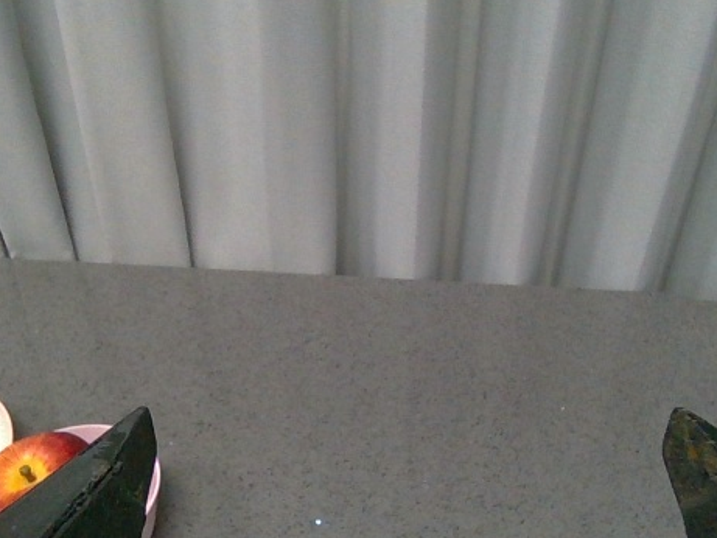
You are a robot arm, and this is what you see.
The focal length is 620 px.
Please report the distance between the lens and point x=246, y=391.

54.9 centimeters

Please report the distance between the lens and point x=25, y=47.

63.2 centimeters

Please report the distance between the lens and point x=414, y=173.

67.2 centimeters

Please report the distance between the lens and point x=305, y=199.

69.6 centimeters

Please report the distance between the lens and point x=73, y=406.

52.8 centimeters

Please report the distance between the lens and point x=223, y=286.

70.7 centimeters

